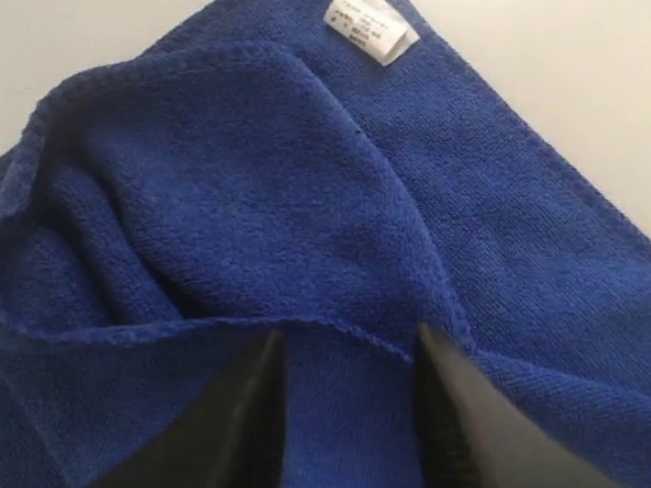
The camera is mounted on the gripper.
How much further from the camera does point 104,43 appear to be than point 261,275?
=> 4.4 cm
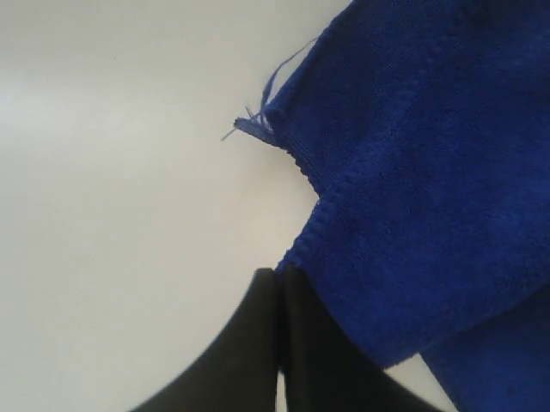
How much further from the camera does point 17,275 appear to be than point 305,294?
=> 19.0 cm
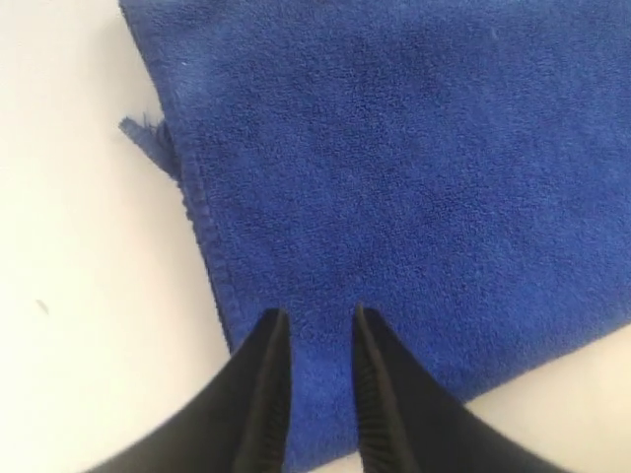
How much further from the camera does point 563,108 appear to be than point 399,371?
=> 12.4 cm
